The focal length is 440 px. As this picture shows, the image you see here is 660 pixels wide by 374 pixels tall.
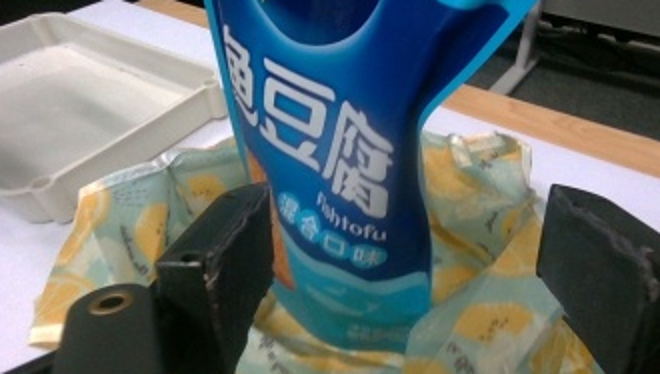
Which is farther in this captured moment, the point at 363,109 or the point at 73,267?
the point at 73,267

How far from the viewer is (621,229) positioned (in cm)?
7.4

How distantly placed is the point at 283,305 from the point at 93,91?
36.5cm

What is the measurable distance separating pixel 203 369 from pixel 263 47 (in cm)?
13.5

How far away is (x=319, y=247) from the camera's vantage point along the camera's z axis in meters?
0.194

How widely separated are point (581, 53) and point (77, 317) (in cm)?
204.4

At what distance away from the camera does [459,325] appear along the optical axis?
16.0 centimetres

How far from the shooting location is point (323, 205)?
17.9 centimetres

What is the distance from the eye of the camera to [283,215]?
20.8 centimetres

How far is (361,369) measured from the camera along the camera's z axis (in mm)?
167

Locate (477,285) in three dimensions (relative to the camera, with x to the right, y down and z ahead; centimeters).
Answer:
(6.1, 4.1, 17.6)

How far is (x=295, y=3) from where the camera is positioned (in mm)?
157

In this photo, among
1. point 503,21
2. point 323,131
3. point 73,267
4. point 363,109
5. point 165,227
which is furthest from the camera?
point 165,227

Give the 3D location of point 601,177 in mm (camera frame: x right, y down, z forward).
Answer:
(225, -8, 344)

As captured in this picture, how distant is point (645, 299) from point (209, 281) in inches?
2.71

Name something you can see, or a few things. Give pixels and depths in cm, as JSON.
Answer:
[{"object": "blue pouch", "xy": [341, 125], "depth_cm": 15.6}]

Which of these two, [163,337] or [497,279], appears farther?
[497,279]

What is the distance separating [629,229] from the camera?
2.92 inches
